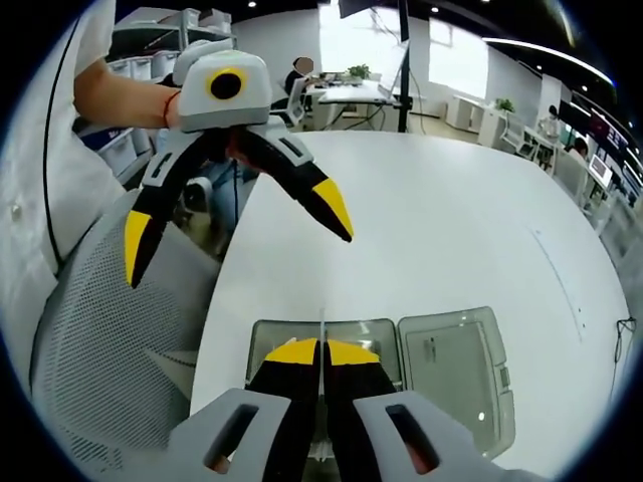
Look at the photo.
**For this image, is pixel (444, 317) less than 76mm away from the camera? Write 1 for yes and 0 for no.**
0

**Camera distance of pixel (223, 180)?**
893mm

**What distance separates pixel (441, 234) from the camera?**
280mm

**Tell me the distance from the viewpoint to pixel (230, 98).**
118mm

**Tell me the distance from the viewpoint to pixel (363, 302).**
218mm

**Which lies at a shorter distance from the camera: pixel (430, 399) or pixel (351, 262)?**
Pixel (430, 399)

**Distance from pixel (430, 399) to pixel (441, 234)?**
230mm

